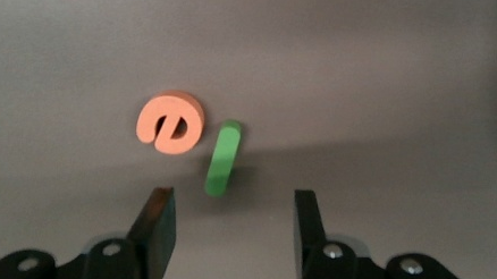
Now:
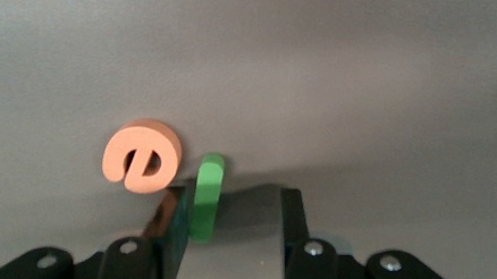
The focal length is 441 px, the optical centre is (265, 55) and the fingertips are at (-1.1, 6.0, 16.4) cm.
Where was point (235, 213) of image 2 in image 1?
[249, 174]
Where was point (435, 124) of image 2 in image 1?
[428, 105]
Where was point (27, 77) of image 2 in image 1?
[72, 50]
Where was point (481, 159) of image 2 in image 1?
[468, 138]
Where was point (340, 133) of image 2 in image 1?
[345, 109]
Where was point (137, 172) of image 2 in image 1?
[166, 136]
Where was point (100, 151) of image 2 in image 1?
[134, 116]
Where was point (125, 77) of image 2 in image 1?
[157, 52]
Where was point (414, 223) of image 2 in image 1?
[410, 195]
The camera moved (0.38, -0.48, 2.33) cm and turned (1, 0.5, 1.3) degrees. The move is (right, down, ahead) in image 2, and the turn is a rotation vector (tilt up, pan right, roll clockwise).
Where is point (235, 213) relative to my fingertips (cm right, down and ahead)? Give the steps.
In image 1: (249, 174)
Lens distortion: small
Without the rotation = (249, 174) rotated by (-1, -0.5, -1.3) degrees = (248, 183)
Disparity in y = 183 − 213 = -30 px
Pixels from centre = 183 − 55 = 128 px
Depth = (focal length × move down − pixels from centre × move ahead) / disparity = (441 × (-0.48) − 128 × 2.33) / (-30) = (-211.68 − 298.24) / (-30) = -509.92 / (-30) = 17.0 cm
Right of the camera = (x − centre x) × depth / focal length = (235 − 265) × 17.0 / 441 = -1.2 cm
Down from the camera = (y − centre y) × depth / focal length = (213 − 55) × 17.0 / 441 = 6.1 cm
Offset = (right, down, depth) − fingertips = (-1.2, 6.1, 17.0) − (-1.1, 6.0, 16.4) = (-0.1, 0.1, 0.6) cm
Is that point where the fingertips would close? maybe
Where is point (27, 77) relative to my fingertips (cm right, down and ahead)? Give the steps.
In image 1: (72, 50)
Lens distortion: small
Without the rotation = (72, 50) rotated by (-1, -0.5, -1.3) degrees = (67, 62)
Disparity in x = 67 − 27 = 40 px
Pixels from centre = 67 − 265 = -198 px
Depth = (focal length × move right − pixels from centre × move ahead) / disparity = (441 × 0.38 − (-198) × 2.33) / 40 = (167.58 − (-461.34)) / 40 = 628.92 / 40 = 15.7 cm
Right of the camera = (x − centre x) × depth / focal length = (27 − 265) × 15.7 / 441 = -8.5 cm
Down from the camera = (y − centre y) × depth / focal length = (77 − 55) × 15.7 / 441 = 0.8 cm
Offset = (right, down, depth) − fingertips = (-8.5, 0.8, 15.7) − (-1.1, 6.0, 16.4) = (-7.4, -5.2, -0.7) cm
Is that point where the fingertips would close? no
